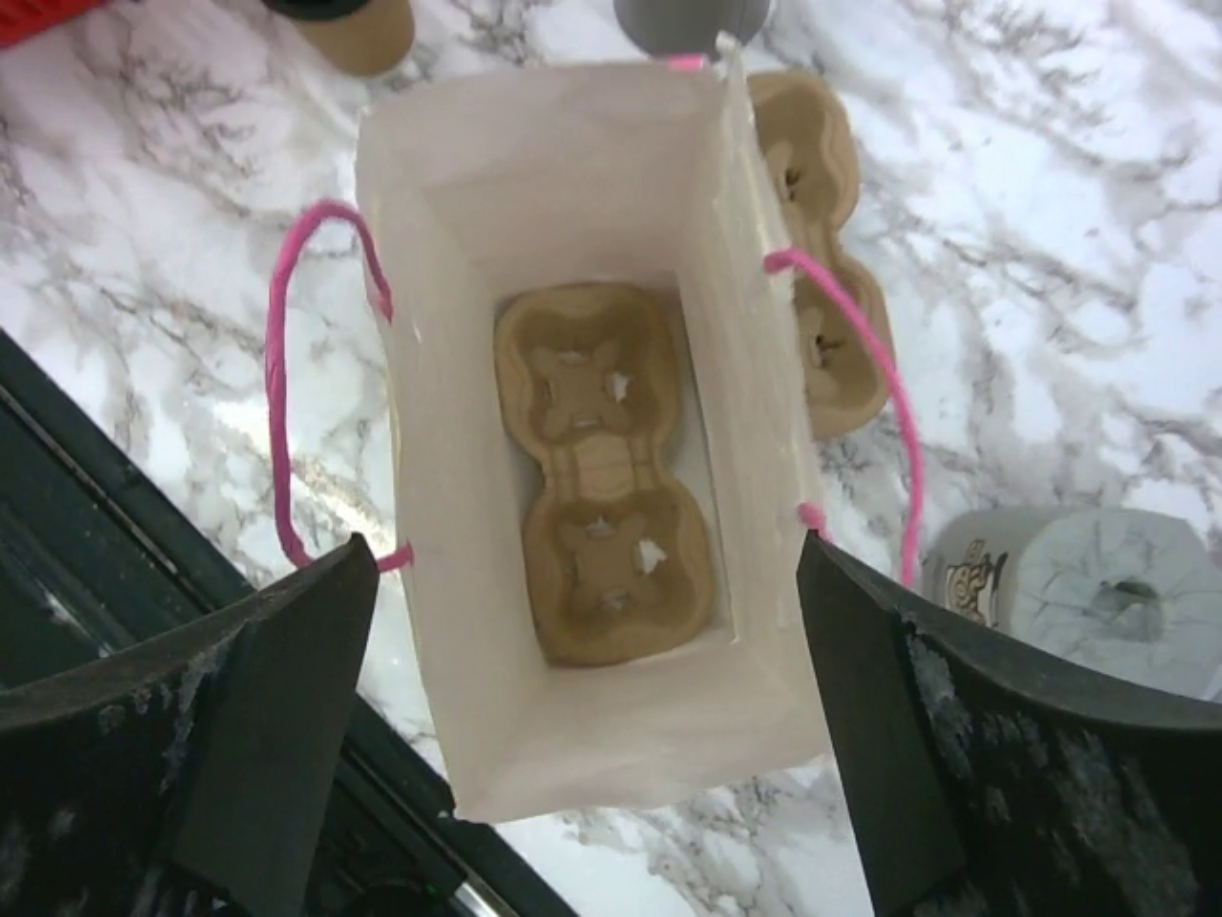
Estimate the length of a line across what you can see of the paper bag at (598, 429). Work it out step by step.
Physical span ≈ 22.4 cm
Edge pixels: (553, 67), (645, 806)
Span in pixels = √((645 − 553)² + (806 − 67)²) = 745 px
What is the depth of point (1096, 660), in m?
0.345
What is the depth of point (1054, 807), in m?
0.064
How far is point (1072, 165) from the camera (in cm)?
48.3
